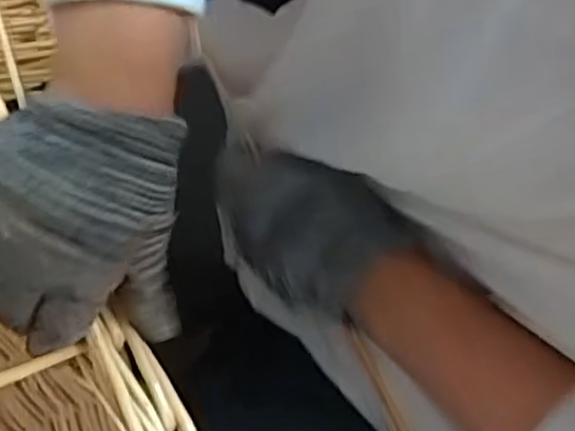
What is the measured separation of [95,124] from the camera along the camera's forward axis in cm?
28.7

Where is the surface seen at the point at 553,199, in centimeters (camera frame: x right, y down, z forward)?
(9.6, -0.6, 26.6)

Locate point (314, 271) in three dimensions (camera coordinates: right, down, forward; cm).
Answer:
(1.4, 2.9, 38.1)

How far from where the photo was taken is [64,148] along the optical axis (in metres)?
0.288

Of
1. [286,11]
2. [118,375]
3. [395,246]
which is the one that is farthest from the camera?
[286,11]

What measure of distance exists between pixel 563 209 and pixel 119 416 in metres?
0.209

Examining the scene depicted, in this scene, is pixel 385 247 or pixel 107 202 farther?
pixel 385 247

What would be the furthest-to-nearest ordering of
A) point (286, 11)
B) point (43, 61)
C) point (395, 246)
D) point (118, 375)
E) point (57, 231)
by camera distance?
point (43, 61)
point (286, 11)
point (395, 246)
point (118, 375)
point (57, 231)

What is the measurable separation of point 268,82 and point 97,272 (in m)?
0.173

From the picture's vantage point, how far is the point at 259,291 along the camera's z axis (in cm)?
45.3

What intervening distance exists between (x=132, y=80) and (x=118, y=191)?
4.9cm

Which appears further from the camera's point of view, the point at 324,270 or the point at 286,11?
the point at 286,11

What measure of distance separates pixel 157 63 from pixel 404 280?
6.40 inches

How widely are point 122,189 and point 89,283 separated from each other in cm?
3.9

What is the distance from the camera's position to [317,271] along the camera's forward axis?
381mm

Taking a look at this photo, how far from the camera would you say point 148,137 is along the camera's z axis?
0.970ft

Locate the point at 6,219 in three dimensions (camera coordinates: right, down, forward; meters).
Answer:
(-0.108, 0.002, 0.281)

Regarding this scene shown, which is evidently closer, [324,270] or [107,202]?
[107,202]

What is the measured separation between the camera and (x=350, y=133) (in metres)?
0.344

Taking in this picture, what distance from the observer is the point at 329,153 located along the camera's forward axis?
36.7 cm

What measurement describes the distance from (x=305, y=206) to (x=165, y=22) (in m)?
0.126

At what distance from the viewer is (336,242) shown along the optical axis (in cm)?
38.1

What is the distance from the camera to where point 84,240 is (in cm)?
28.0
